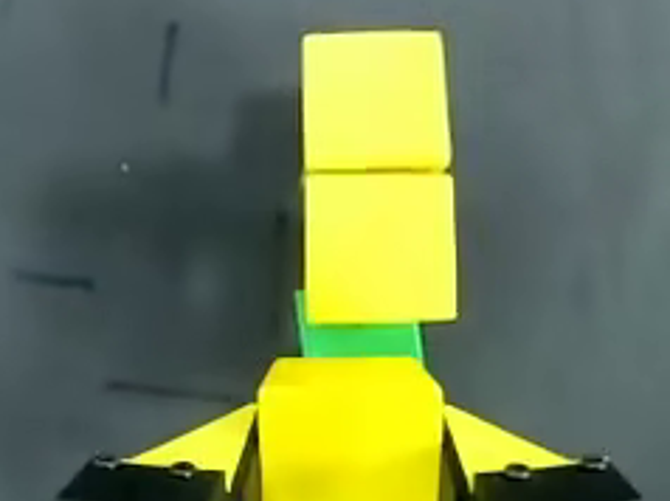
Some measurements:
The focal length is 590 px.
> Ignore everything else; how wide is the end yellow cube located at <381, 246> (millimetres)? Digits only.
30
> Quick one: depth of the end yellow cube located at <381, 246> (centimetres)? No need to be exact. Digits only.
12
